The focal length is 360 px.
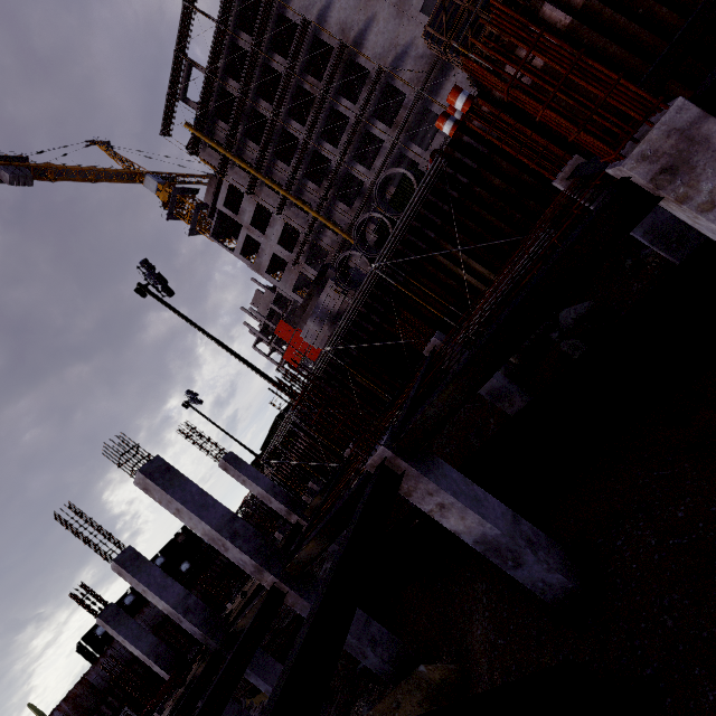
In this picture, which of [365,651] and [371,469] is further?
[365,651]

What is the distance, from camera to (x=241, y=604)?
1279 cm

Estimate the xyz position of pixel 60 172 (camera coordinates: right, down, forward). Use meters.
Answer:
(-39.85, -24.84, 48.03)

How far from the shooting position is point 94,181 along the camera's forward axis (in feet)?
170

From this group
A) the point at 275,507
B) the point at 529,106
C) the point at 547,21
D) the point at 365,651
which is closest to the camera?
the point at 529,106

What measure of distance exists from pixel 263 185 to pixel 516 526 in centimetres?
4236

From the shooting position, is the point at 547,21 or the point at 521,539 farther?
the point at 547,21

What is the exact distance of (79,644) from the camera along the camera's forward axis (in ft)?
103

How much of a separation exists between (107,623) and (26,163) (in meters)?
55.1

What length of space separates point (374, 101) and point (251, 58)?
41.3 feet

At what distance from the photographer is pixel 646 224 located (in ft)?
24.1

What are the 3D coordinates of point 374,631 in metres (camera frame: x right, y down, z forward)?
(0.38, 6.38, 8.34)

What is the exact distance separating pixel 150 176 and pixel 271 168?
3239cm

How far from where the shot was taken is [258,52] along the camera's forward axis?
3419 centimetres

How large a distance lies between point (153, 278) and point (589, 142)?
825 inches

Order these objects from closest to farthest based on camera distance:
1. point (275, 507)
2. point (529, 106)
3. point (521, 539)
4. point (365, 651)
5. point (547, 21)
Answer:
1. point (529, 106)
2. point (521, 539)
3. point (365, 651)
4. point (547, 21)
5. point (275, 507)

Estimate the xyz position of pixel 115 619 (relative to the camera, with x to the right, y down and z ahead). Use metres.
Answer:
(-9.33, 10.07, 13.80)

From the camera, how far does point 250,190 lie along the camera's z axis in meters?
39.2

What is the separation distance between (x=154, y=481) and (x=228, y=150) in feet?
133

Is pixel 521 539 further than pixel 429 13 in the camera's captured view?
No

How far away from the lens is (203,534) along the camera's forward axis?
28.0 feet

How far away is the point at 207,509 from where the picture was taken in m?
8.55

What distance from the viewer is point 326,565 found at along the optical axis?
814 inches
